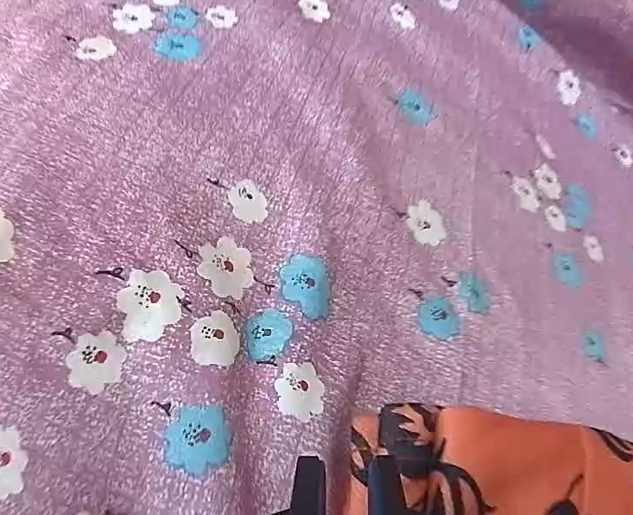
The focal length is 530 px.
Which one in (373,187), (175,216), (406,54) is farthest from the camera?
(406,54)

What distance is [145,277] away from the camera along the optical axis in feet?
0.566

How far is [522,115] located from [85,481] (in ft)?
1.032

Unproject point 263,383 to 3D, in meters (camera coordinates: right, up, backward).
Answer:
(-0.018, -0.041, -0.172)

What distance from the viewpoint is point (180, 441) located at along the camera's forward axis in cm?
15.0

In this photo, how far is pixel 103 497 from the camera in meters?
0.132

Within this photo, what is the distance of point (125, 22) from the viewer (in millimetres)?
240

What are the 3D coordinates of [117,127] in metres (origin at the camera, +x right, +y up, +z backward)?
(-0.080, 0.054, -0.202)

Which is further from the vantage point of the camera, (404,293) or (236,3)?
(236,3)

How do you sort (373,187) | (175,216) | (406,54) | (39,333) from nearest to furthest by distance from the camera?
1. (39,333)
2. (175,216)
3. (373,187)
4. (406,54)

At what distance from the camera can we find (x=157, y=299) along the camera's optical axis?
0.171 meters

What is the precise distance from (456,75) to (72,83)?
22.0 centimetres

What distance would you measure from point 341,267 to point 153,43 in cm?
14.4

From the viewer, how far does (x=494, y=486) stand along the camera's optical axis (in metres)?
0.153

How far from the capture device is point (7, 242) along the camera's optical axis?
157 mm

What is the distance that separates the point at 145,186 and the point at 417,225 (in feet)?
0.388

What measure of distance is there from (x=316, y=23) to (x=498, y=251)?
165 millimetres

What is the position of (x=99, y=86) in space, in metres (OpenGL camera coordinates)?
(-0.093, 0.076, -0.210)

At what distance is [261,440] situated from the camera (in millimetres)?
161

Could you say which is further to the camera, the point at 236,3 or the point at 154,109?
the point at 236,3

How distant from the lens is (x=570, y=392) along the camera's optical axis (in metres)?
0.234

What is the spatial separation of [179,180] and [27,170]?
5.9 centimetres

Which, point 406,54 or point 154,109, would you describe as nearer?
point 154,109
